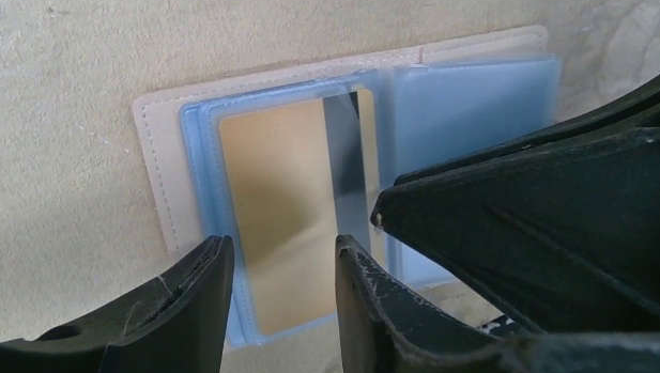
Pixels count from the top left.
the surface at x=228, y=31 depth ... 14.4 cm
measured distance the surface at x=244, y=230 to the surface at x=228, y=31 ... 7.0 cm
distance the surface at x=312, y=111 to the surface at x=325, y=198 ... 3.4 cm
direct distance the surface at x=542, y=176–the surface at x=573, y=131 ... 2.1 cm
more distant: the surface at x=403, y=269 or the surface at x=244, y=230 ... the surface at x=403, y=269
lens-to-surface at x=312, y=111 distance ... 16.1 cm
